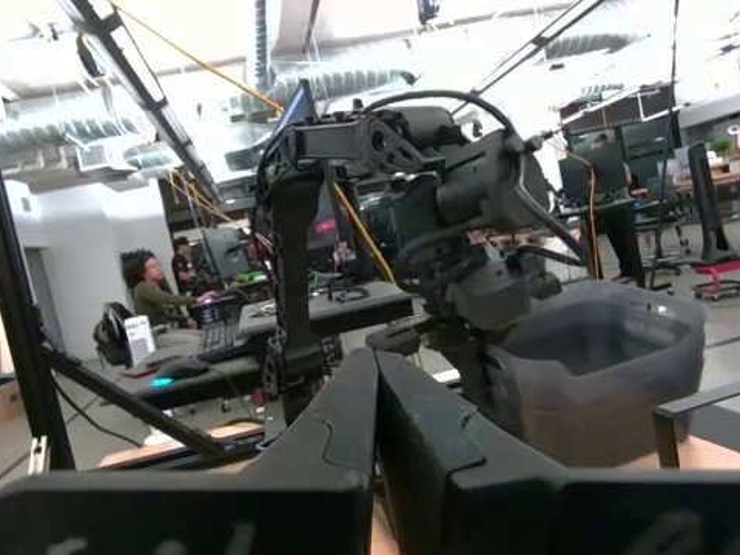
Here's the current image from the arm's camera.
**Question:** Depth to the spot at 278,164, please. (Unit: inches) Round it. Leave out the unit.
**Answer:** 25

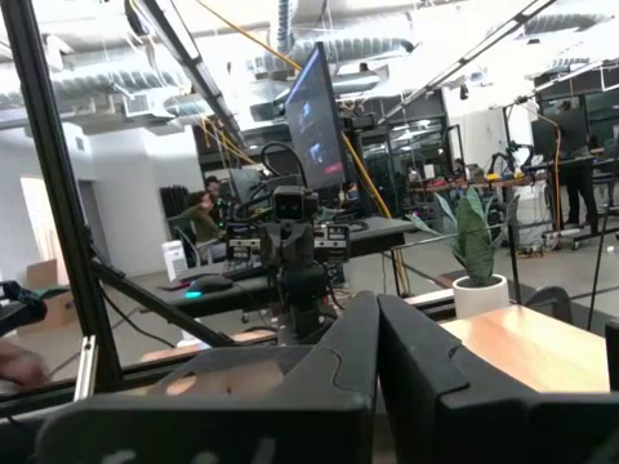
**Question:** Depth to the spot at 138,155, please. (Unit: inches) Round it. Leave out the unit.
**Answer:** 201

